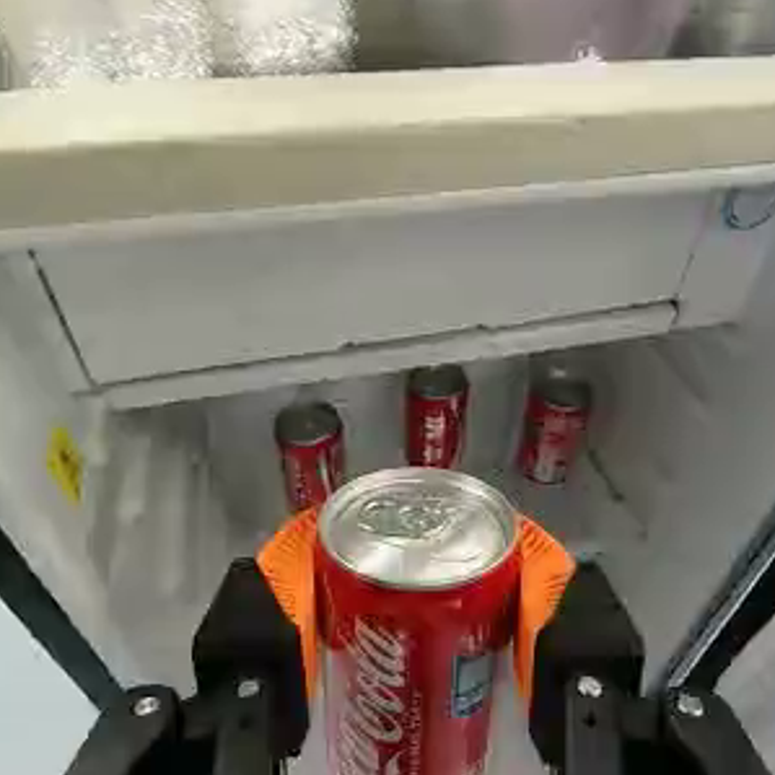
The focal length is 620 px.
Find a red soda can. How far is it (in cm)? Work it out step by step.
Location: (309, 426)
Edges: (279, 460), (343, 449)
Size in pixels = √((343 − 279)² + (460 − 449)²) = 65 px
Actual size ≈ 5.3 cm
Depth = focal length × actual size / size in pixels = 620 × 5.3 / 65 = 50.6 cm
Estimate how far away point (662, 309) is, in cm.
38.7
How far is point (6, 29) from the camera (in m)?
0.246
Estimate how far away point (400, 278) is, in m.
0.312
